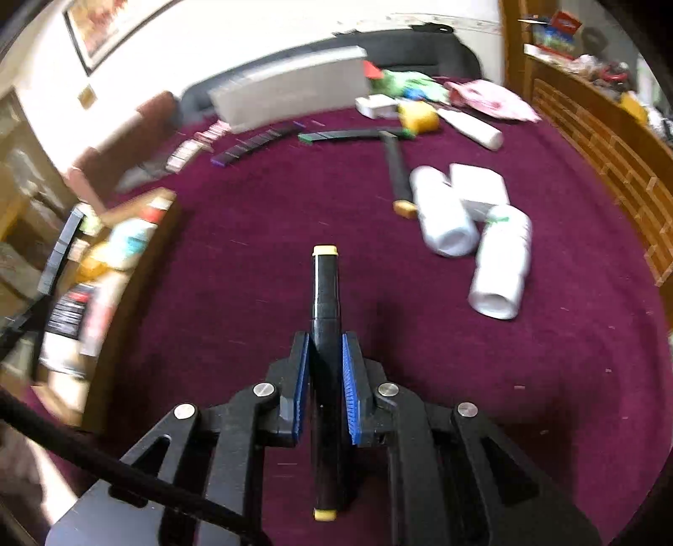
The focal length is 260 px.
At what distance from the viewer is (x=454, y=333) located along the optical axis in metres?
0.145

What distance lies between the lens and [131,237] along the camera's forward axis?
0.266 m

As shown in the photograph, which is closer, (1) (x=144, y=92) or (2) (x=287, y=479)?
(2) (x=287, y=479)

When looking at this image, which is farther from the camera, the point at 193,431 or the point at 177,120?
the point at 177,120

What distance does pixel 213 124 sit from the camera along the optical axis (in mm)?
529

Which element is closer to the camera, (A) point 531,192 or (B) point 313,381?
(B) point 313,381

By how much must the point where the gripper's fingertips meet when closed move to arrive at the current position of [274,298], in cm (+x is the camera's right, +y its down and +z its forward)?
(-3.8, -2.0, 6.3)

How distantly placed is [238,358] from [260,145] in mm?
317

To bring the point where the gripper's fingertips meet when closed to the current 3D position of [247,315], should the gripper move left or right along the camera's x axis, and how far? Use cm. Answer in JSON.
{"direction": "left", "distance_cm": 5.8}

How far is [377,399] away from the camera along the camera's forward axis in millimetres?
64

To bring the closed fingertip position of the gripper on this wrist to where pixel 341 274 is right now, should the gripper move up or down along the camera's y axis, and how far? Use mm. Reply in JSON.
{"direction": "up", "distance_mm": 38}

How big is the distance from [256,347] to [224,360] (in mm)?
27

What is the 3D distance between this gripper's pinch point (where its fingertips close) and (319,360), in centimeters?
3.3

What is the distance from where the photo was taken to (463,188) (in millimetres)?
184

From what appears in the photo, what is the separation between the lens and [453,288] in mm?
162

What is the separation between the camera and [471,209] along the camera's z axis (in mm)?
182

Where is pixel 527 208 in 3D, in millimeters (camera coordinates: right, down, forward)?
(193, -64, 184)

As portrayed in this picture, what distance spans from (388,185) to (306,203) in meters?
0.083

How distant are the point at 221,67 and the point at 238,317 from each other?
1.829 m

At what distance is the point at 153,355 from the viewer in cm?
18.5

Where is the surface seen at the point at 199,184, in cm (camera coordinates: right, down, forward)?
(-18.6, -13.9, 34.1)

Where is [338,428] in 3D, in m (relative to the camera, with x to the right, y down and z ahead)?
(0.006, 0.064, 0.096)

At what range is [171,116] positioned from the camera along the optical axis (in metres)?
1.309

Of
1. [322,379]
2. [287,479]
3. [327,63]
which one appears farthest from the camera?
[327,63]

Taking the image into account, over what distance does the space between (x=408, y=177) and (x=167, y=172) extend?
454 mm

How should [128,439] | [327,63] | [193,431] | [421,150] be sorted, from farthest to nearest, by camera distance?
1. [327,63]
2. [421,150]
3. [128,439]
4. [193,431]

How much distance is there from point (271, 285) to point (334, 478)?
146mm
